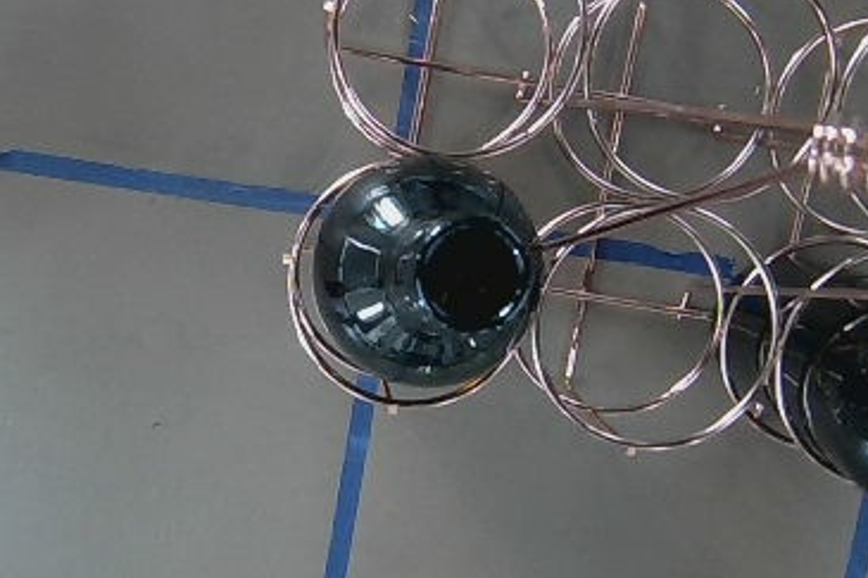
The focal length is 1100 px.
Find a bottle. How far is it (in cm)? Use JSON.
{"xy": [426, 258], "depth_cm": 24.0}
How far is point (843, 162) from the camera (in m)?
0.18
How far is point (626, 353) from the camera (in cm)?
49.8
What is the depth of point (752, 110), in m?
0.48
